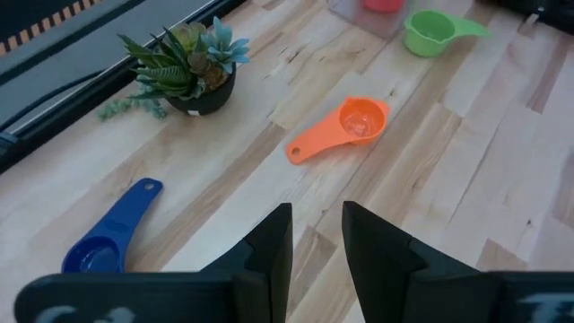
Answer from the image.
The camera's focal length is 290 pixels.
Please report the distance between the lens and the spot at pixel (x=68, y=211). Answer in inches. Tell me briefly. Looking through the camera, the spot at pixel (x=68, y=211) is about 12.7 inches away.
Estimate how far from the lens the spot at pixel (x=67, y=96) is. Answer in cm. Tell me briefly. The spot at pixel (x=67, y=96) is at a depth of 37.2 centimeters.
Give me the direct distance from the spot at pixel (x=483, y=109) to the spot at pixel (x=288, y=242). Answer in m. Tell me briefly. The distance from the spot at pixel (x=483, y=109) to the spot at pixel (x=288, y=242) is 0.454 meters.
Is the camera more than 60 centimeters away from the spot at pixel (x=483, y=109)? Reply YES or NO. NO
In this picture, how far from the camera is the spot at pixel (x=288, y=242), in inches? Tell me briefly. The spot at pixel (x=288, y=242) has a depth from the camera of 3.3 inches.
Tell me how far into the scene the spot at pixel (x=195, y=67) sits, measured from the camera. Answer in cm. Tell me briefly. From the viewpoint of this photo, the spot at pixel (x=195, y=67) is 29.8 centimeters away.
